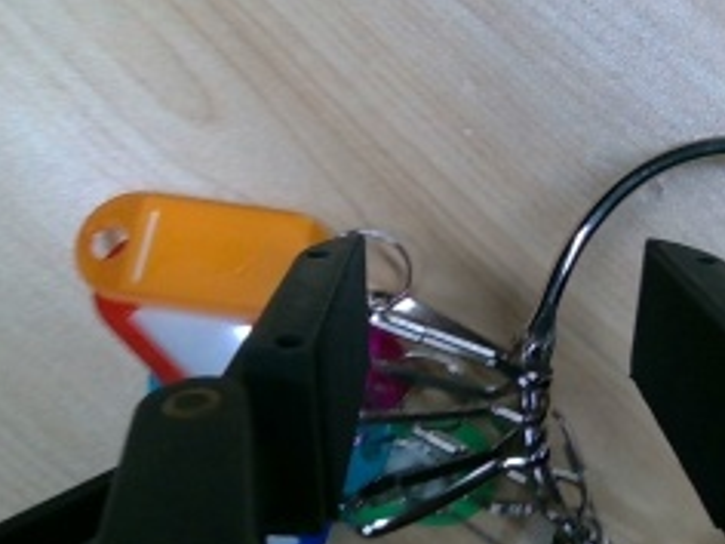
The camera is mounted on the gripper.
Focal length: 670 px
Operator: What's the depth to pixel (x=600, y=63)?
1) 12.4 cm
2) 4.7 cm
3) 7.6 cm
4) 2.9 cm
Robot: 1) 12.4 cm
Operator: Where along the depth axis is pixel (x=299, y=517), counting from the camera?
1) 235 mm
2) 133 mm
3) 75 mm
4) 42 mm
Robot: 3) 75 mm
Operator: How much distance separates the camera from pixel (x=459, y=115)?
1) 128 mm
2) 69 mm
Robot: 1) 128 mm
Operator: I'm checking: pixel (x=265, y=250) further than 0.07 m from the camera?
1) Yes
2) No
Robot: 1) Yes
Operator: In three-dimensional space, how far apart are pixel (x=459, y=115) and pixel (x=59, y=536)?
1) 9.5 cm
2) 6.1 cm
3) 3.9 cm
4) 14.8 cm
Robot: 1) 9.5 cm
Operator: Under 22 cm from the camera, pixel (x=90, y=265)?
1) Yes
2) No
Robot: 1) Yes
